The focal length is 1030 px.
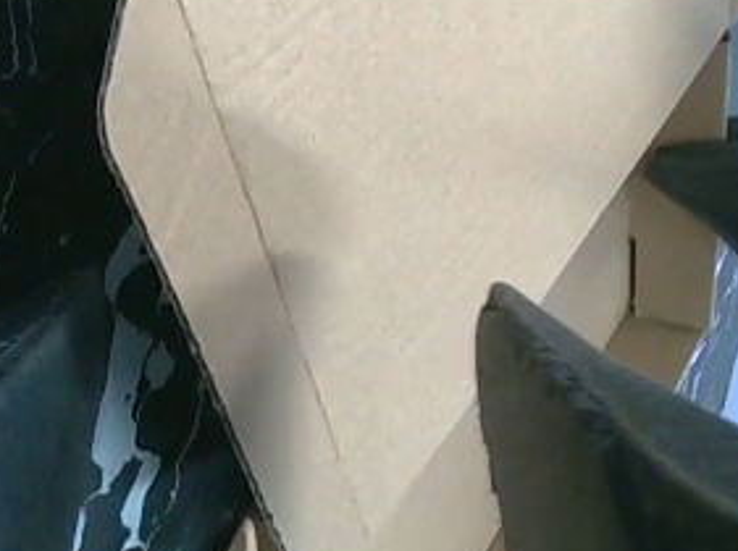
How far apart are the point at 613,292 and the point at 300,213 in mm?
249

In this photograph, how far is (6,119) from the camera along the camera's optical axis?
13.6 centimetres

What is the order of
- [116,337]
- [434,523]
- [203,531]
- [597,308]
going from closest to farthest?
[116,337]
[203,531]
[434,523]
[597,308]

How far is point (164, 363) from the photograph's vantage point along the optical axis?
18.0 centimetres

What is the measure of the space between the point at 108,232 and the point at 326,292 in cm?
3.5

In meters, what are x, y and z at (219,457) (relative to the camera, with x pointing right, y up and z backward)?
(-0.030, -0.035, -0.204)

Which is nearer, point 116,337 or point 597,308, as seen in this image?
point 116,337

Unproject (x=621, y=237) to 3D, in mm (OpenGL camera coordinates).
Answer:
(88, 14, -369)

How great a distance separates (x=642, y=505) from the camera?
8.0 centimetres

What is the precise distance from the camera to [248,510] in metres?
0.218

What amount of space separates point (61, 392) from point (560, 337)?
5.8 centimetres

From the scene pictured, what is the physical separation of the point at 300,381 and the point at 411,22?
0.193 feet

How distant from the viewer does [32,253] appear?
147 millimetres

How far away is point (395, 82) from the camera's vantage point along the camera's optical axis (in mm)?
161

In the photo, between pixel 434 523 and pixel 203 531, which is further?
pixel 434 523

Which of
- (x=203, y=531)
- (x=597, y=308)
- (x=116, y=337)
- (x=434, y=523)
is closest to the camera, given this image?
(x=116, y=337)

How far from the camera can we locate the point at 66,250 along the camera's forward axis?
15.3 centimetres

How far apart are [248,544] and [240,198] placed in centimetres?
10.5

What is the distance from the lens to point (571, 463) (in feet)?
0.312

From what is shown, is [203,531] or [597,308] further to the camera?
[597,308]

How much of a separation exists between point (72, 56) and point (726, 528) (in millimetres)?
109

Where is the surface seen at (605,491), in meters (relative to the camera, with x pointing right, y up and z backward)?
(0.019, -0.017, -0.085)

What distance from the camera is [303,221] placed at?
15.1 cm
